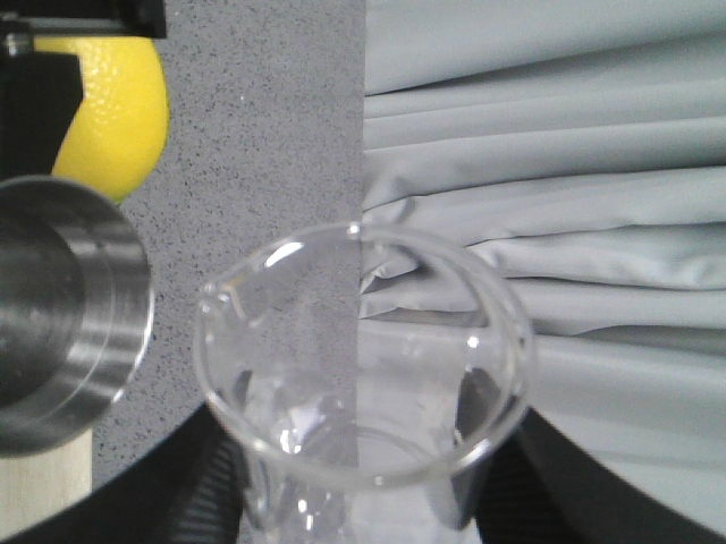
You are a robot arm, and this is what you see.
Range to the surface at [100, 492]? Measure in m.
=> Maybe 0.073 m.
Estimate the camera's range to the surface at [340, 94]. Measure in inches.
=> About 20.7 in.
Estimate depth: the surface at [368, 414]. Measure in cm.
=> 10.1 cm.
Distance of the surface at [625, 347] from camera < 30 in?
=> Yes.
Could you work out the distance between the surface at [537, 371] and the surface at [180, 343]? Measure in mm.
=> It comes to 311 mm.
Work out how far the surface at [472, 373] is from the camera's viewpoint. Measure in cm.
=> The surface at [472, 373] sits about 11.2 cm away.
